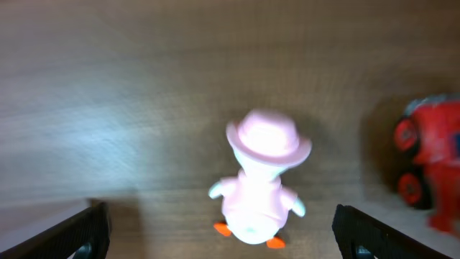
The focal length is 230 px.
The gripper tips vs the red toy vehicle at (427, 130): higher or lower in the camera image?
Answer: lower
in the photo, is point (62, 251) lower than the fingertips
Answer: yes
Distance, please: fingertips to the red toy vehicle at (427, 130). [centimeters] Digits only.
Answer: 16.1
